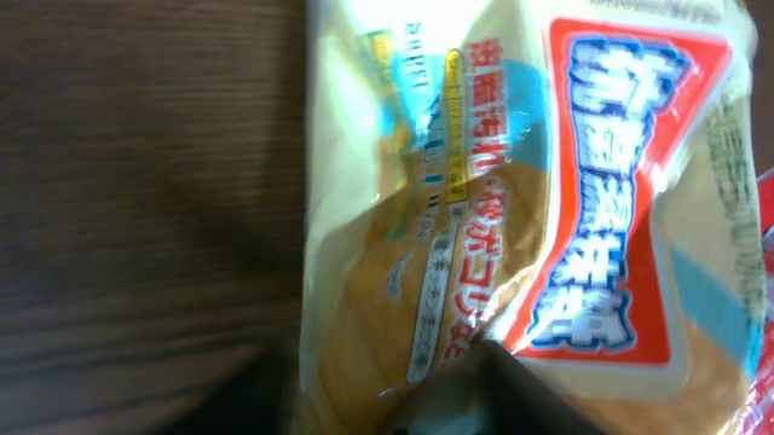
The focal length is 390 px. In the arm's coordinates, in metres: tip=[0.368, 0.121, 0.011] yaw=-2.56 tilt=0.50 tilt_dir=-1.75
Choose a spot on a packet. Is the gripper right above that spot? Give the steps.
Packet: pixel (530, 170)
Going straight down, the gripper lands at: (382, 360)
Gap right in the image ~ 0.037 m
Gap up in the image ~ 0.046 m
Image right, in the arm's axes = (cos(yaw), sin(yaw)) = (cos(-2.56), sin(-2.56)) = (-0.836, -0.549)
Image up, in the arm's axes = (-sin(yaw), cos(yaw)) = (0.549, -0.836)
Move = gap right * image right + gap up * image up = 0.037 * (-0.836, -0.549) + 0.046 * (0.549, -0.836) = (-0.006, -0.059) m
Goal = tip + move = (0.368, 0.121) + (-0.006, -0.059) = (0.362, 0.062) m
Length of the move = sqrt((-0.006)**2 + (-0.059)**2) = 0.059 m
Lined up (within 0.02 m)? 0.059 >= 0.02, so no
